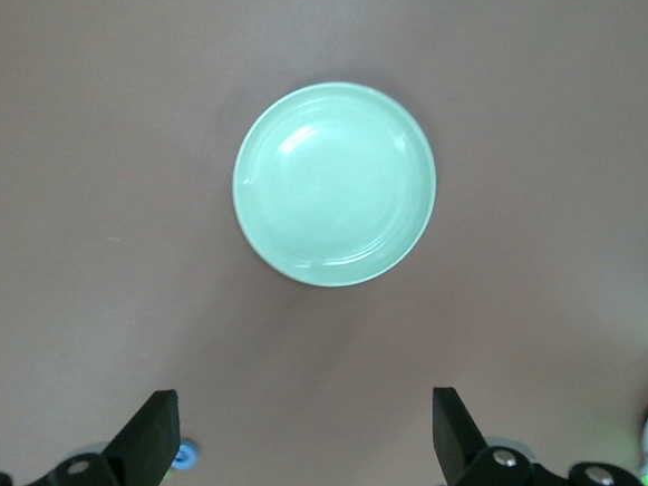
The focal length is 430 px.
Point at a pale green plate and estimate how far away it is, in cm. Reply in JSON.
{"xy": [335, 181], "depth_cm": 44.3}
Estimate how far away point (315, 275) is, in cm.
44.4
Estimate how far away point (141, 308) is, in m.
0.455
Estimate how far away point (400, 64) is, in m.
0.425
